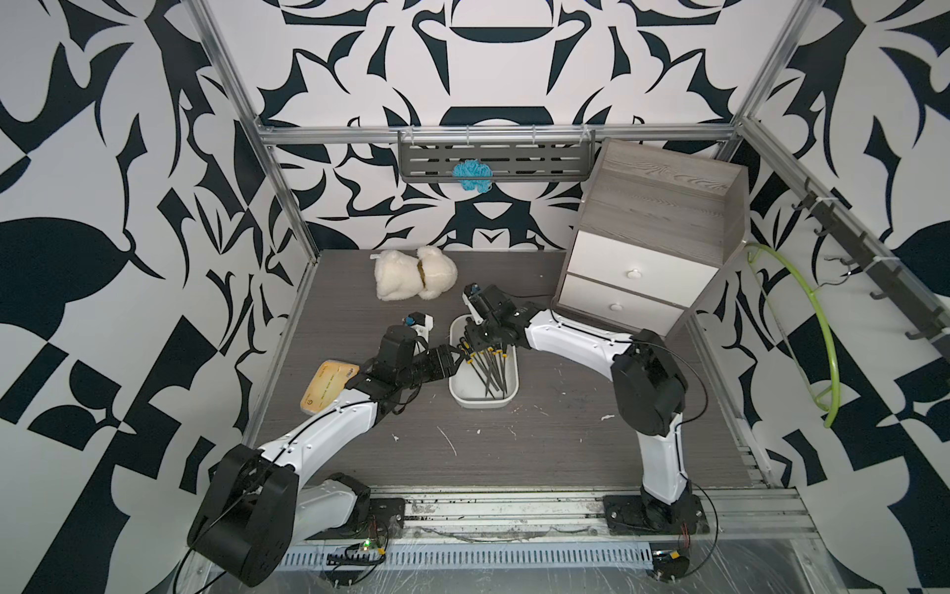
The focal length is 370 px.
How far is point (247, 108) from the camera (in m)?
0.875
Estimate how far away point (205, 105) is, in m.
0.786
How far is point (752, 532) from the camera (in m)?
0.741
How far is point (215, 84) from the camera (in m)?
0.813
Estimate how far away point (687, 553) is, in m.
0.720
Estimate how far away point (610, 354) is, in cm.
54.0
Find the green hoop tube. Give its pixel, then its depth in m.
(754, 245), 0.873 m
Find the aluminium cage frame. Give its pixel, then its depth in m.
(265, 134), 0.926 m
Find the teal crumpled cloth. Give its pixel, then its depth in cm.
(468, 168), 92.3 cm
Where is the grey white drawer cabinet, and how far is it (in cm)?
(653, 231), 83.2 cm
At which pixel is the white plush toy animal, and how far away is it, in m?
(399, 275), 1.010 m
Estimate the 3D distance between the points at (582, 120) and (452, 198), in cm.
41.1
